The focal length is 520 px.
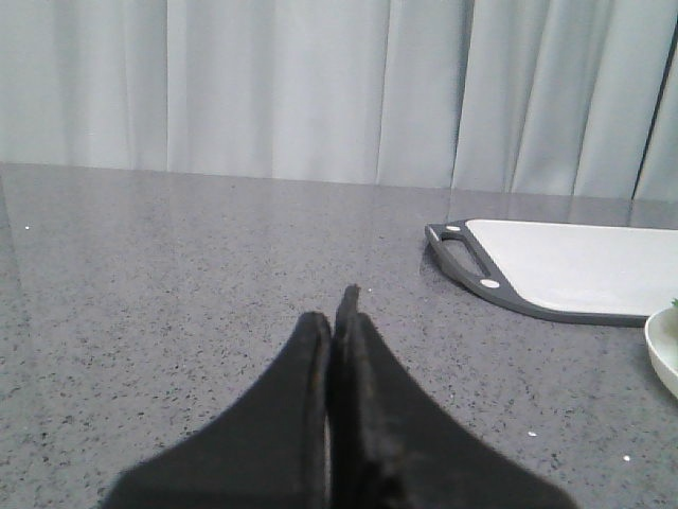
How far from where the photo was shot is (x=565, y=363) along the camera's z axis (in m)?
0.331

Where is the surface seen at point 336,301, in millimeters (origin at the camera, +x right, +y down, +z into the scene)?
(-3, 54, 396)

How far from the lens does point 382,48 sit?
716 mm

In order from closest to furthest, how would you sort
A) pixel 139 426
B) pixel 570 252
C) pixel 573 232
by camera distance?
pixel 139 426
pixel 570 252
pixel 573 232

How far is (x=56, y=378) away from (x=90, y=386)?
0.072 feet

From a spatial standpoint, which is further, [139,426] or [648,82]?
[648,82]

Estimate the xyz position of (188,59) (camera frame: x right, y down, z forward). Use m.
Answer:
(-0.208, -0.234, 0.716)

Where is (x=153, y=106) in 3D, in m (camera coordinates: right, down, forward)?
(-0.264, -0.176, 0.738)

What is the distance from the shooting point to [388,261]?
48.2 centimetres

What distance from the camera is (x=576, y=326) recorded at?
0.382m

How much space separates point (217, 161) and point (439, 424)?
73.3 cm

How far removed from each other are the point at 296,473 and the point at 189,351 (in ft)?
0.910

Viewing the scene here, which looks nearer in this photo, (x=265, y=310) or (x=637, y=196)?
(x=265, y=310)

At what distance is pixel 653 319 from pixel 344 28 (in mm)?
528

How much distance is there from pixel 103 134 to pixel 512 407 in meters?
0.680

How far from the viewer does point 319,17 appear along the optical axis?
70.2 centimetres

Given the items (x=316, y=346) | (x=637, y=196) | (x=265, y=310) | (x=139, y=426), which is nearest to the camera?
(x=316, y=346)

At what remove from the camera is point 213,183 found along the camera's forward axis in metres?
0.731

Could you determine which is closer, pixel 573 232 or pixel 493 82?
pixel 573 232

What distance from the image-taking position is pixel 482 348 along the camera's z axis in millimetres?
342

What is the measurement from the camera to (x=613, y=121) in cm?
75.7

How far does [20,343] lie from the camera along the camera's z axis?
317mm

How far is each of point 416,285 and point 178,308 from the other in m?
0.190
